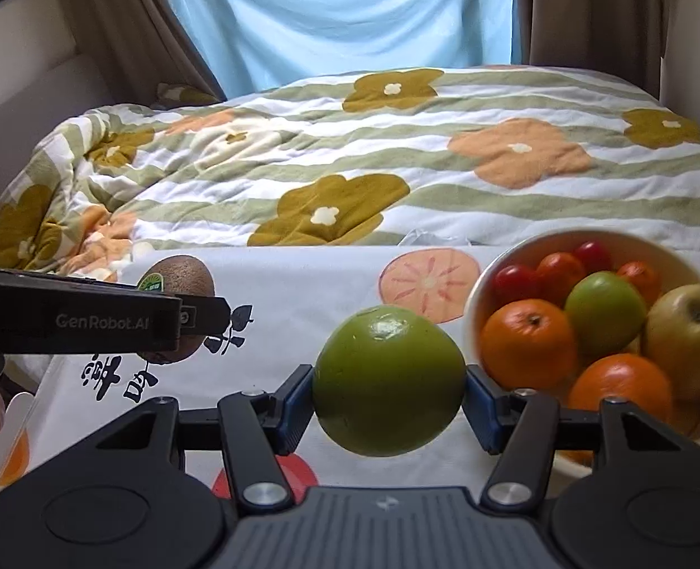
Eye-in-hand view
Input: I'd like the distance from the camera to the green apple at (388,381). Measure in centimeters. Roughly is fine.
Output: 11 centimetres.
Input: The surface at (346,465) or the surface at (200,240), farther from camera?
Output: The surface at (200,240).
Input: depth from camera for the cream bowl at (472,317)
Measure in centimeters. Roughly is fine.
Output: 25 centimetres.
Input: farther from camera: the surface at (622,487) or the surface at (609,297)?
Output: The surface at (609,297).
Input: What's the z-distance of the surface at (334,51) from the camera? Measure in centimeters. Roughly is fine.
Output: 139 centimetres.
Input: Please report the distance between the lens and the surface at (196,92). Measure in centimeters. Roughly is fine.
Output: 149 centimetres.
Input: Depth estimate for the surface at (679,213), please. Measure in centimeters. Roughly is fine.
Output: 53 centimetres.
